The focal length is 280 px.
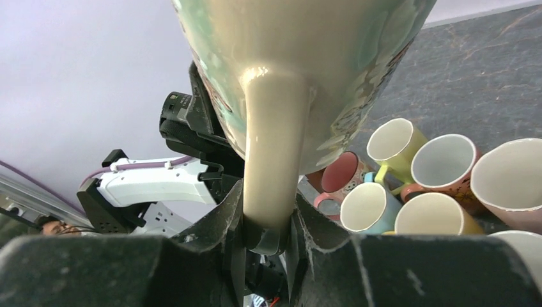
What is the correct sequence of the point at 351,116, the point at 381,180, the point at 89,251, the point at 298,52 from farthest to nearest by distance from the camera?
the point at 381,180 → the point at 351,116 → the point at 298,52 → the point at 89,251

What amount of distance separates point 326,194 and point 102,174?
1.193 feet

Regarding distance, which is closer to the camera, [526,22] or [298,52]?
[298,52]

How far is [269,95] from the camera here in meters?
0.072

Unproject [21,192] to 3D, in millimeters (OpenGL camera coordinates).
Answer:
(-617, -94, -681)

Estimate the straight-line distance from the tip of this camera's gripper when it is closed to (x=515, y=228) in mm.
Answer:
294

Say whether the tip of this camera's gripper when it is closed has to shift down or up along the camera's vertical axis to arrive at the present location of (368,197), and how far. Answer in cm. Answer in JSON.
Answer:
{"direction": "down", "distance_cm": 4.9}

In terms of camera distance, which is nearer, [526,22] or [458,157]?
[458,157]

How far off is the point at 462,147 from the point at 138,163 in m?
0.443

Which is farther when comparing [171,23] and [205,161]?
[171,23]

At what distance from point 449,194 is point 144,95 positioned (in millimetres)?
702

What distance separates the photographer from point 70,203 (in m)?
0.752

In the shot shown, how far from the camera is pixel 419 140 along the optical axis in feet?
1.352

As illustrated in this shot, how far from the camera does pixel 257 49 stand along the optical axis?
0.214 feet

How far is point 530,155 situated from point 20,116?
966mm

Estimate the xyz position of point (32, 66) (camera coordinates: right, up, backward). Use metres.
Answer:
(-0.564, 0.209, -0.653)

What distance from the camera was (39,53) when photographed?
2.130 feet

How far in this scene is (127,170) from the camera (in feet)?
1.335

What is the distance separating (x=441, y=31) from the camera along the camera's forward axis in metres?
0.681

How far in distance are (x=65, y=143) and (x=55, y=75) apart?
17.1cm

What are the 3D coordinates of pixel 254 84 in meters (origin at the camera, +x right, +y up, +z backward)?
(-0.004, 0.018, -0.071)

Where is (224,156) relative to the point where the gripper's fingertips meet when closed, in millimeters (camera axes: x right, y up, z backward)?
(-53, 14, -183)

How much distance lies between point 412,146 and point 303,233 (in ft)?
1.253

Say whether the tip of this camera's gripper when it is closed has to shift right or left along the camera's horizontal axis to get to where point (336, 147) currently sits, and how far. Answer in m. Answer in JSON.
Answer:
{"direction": "right", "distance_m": 0.028}

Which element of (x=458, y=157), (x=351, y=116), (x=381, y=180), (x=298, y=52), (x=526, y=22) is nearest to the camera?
(x=298, y=52)

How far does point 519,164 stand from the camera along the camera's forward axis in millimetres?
287

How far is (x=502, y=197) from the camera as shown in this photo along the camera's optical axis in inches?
11.39
